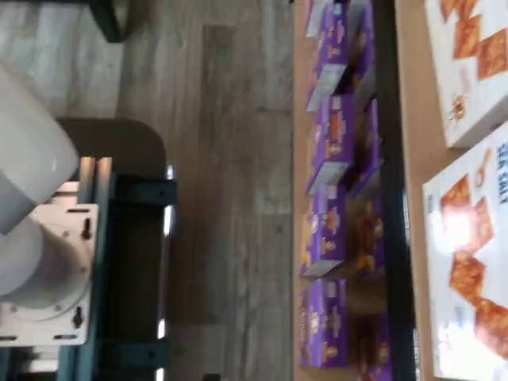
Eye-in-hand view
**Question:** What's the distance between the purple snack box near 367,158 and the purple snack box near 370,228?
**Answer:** The distance of the purple snack box near 367,158 from the purple snack box near 370,228 is about 13.9 centimeters.

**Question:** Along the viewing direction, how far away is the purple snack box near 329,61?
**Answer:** The purple snack box near 329,61 sits 94.7 centimeters from the camera.

